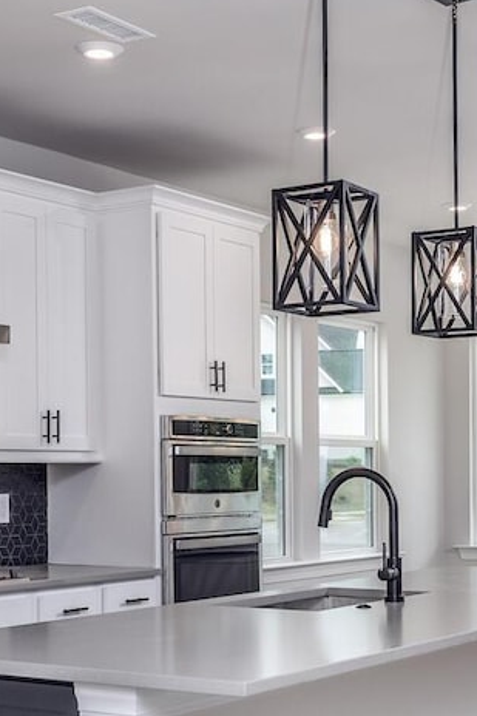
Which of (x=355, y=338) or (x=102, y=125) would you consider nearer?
(x=102, y=125)

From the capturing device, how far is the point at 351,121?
5455 millimetres

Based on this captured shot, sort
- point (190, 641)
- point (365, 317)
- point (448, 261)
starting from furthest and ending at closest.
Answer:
point (365, 317), point (448, 261), point (190, 641)

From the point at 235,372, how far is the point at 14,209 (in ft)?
4.19

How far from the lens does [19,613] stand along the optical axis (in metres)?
4.64

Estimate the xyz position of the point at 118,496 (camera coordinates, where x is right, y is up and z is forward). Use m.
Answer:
(-0.49, -0.57, 5.47)

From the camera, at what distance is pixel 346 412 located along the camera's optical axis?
7.97 metres

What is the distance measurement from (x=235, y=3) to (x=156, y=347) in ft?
5.63

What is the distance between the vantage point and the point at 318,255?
11.0 ft

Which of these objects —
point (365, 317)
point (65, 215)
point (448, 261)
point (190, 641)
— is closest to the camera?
point (190, 641)

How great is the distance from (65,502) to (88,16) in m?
2.24

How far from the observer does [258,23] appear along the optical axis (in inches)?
168

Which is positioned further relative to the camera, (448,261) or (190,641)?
(448,261)

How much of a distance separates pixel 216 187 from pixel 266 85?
1769 millimetres

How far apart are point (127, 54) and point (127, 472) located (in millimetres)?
1727

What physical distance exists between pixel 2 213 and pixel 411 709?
2.57 meters

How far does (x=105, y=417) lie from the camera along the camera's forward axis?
554cm

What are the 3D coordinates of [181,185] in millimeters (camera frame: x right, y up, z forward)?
(-279, 834, 6625)

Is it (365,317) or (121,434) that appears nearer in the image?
(121,434)

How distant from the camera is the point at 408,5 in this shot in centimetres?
412

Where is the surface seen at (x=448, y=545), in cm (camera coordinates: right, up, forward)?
(138, -123, 873)

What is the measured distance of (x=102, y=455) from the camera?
217 inches

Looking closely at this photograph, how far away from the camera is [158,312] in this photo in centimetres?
546
